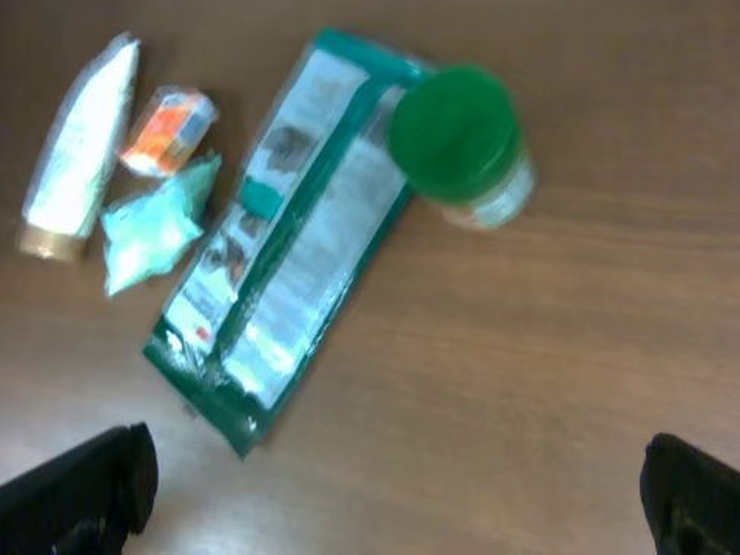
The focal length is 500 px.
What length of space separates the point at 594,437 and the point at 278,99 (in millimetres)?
342

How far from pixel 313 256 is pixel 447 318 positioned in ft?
0.342

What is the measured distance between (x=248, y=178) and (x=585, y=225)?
0.247 m

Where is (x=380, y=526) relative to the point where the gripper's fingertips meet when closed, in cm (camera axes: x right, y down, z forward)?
(0.4, 12.4, 22.2)

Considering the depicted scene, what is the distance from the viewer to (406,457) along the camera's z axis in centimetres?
31.7

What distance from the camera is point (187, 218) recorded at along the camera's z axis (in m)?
0.377

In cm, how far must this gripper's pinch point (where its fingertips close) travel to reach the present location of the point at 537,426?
22.1

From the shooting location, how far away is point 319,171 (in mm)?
362

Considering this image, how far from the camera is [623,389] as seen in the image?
0.272 metres

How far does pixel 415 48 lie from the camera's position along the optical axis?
14.55 inches

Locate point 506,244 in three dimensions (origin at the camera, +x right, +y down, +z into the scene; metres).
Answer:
(0.087, -0.021, 0.314)

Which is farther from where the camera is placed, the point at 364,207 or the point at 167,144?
the point at 167,144

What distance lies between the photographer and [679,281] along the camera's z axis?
0.885ft

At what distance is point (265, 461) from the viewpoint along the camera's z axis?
36.0cm

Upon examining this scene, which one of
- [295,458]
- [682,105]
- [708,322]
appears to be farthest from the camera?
[295,458]

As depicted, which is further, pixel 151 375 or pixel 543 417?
pixel 151 375

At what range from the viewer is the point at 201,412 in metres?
0.382

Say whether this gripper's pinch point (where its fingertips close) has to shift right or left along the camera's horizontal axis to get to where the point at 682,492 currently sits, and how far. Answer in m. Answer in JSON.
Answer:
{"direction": "right", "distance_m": 0.048}

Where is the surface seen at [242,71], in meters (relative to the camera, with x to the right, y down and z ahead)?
(-0.111, -0.180, 0.440)

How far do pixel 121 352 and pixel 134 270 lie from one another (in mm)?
80

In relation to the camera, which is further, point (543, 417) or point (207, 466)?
point (207, 466)

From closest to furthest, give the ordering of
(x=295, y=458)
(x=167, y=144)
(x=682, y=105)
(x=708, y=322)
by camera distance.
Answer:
(x=708, y=322) → (x=682, y=105) → (x=295, y=458) → (x=167, y=144)

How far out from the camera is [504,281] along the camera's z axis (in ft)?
1.019

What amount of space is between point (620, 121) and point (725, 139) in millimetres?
57

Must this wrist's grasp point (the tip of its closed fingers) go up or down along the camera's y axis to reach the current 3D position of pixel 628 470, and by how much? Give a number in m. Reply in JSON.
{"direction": "down", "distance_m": 0.070}

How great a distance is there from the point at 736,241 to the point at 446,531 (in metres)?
0.233

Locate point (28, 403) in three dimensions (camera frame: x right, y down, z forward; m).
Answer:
(-0.321, 0.118, 0.479)
